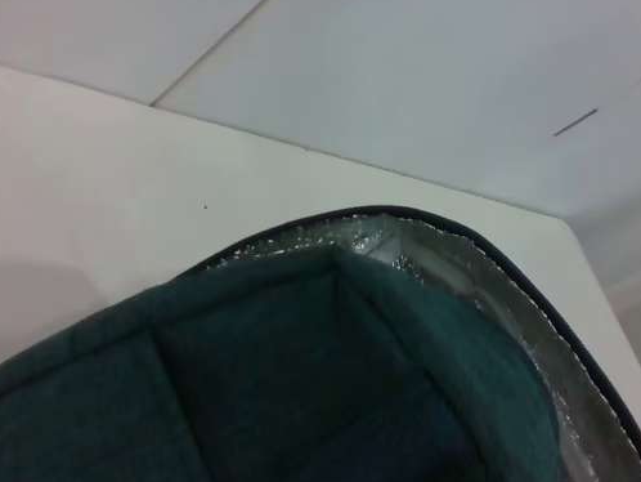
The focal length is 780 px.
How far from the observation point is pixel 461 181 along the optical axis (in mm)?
733

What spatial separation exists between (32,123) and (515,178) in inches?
19.64

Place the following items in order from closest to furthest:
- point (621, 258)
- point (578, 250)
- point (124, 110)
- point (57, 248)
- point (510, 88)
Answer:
point (57, 248) < point (124, 110) < point (510, 88) < point (578, 250) < point (621, 258)

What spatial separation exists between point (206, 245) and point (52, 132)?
0.105 meters

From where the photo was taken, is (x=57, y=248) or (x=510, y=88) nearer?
(x=57, y=248)

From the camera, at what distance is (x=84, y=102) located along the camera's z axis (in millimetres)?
437

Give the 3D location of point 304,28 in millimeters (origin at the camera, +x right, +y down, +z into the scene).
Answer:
(-9, -123, 454)

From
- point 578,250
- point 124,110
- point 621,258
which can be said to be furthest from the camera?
point 621,258

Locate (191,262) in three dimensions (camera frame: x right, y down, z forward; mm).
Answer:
(-72, 12, 441)

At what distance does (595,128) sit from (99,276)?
0.497m

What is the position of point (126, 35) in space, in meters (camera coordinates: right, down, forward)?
(-0.102, -0.108, 0.413)

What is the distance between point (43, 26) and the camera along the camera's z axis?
1.276ft

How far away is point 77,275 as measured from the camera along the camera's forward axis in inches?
14.95

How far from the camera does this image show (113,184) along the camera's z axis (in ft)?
1.393

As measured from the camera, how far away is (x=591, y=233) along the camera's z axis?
102.3 centimetres

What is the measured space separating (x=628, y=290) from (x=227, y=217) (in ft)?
3.606

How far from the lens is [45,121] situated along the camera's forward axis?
0.410 metres

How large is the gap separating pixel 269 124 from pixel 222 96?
55 mm

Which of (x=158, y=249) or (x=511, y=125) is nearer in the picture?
(x=158, y=249)

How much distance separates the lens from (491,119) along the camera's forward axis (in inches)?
24.93

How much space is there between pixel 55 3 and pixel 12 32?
2.9 centimetres

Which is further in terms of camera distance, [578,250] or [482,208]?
[578,250]

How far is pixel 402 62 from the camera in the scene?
1.692ft
